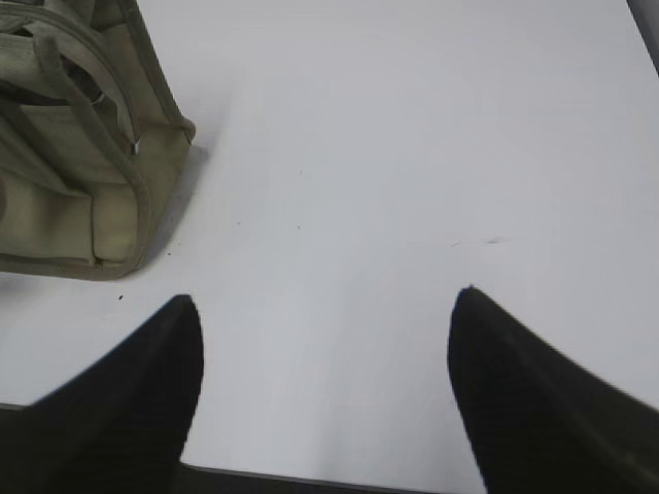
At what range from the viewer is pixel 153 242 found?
0.392 m

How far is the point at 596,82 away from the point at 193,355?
50.2cm

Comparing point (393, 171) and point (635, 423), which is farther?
point (393, 171)

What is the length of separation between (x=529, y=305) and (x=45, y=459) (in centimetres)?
34.8

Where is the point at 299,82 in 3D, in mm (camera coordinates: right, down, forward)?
(-32, -142, 492)

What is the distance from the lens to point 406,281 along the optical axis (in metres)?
0.372

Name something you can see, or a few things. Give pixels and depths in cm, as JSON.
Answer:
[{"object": "bag", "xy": [72, 155], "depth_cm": 31.6}]

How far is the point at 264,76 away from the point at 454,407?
348 millimetres

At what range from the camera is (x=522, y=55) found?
0.513 metres

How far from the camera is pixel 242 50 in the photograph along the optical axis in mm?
519

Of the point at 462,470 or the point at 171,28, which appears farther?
the point at 171,28

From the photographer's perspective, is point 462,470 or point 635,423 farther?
point 462,470

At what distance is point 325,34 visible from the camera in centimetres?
53.4

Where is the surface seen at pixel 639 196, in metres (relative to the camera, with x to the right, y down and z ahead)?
(0.250, -0.026, 0.414)

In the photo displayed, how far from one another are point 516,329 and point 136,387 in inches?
2.71

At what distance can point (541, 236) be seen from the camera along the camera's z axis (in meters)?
0.393

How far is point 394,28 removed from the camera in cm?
53.9

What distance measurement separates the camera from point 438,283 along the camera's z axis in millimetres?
371
